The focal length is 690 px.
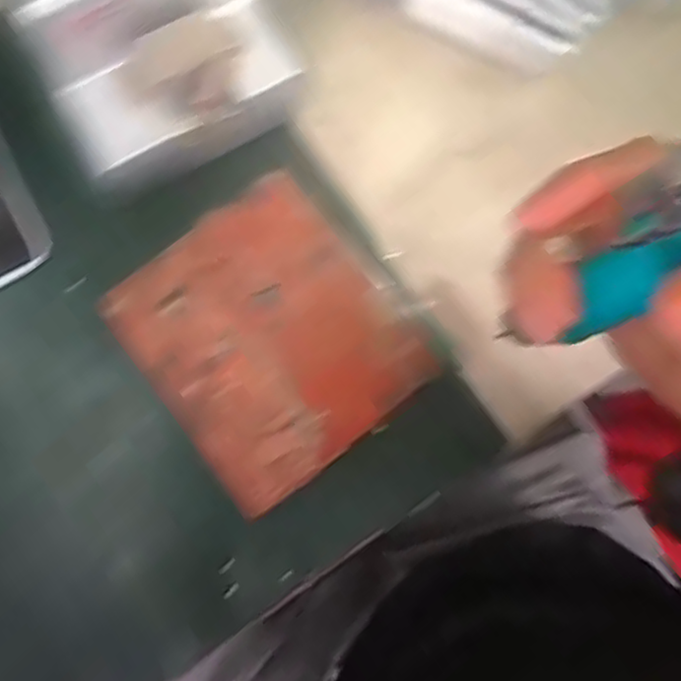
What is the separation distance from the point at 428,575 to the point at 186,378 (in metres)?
0.270

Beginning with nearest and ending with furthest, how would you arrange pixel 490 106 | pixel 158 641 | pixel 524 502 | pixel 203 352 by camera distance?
1. pixel 203 352
2. pixel 158 641
3. pixel 490 106
4. pixel 524 502

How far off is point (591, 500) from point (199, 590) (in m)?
0.320

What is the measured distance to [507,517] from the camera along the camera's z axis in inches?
22.84

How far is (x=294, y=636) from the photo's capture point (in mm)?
570

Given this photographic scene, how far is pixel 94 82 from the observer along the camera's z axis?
0.319 metres

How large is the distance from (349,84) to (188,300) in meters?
0.192

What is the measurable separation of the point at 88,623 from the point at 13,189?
25.6 centimetres

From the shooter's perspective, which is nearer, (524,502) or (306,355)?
(306,355)

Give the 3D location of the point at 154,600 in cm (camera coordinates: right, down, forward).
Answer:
(-11.1, 14.8, 42.3)

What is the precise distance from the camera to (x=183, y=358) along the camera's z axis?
14.73 inches

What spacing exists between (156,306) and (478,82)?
0.262 metres

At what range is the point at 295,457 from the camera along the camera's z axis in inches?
15.05

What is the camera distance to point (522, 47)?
17.33 inches

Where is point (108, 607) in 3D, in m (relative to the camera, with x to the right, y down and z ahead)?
(-0.136, 0.150, 0.414)

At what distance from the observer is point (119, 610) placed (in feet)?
1.364

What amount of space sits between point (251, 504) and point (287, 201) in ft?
0.541

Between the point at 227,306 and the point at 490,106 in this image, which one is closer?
the point at 227,306

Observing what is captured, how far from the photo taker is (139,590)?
42.1 cm

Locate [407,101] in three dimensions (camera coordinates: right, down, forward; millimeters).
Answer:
(44, -163, 463)

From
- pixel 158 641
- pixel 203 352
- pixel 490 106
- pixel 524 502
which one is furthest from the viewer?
pixel 524 502

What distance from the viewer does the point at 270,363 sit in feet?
1.266
